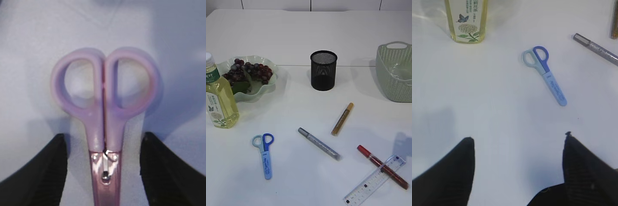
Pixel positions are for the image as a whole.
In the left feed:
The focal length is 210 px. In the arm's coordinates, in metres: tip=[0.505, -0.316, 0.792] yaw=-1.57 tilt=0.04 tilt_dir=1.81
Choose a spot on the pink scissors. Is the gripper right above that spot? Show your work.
Pink scissors: at (104, 124)
Spot straight below the gripper: (102, 139)
Offset right in the picture: about 0.001 m
Offset up in the picture: about 0.013 m
Picture right, in the arm's axes = (cos(yaw), sin(yaw)) = (cos(-1.57), sin(-1.57)) = (0.001, -1.000)
Picture up, in the arm's axes = (-sin(yaw), cos(yaw)) = (1.000, 0.001)
Move = offset right * picture right + offset up * picture up = 0.001 * (0.001, -1.000) + 0.013 * (1.000, 0.001) = (0.013, -0.001) m
New position = tip + move = (0.505, -0.316) + (0.013, -0.001) = (0.518, -0.317) m
Distance to move = sqrt(0.013^2 + (-0.001)^2) = 0.013 m
Lined up (within 0.02 m)? 0.013 < 0.02, so yes
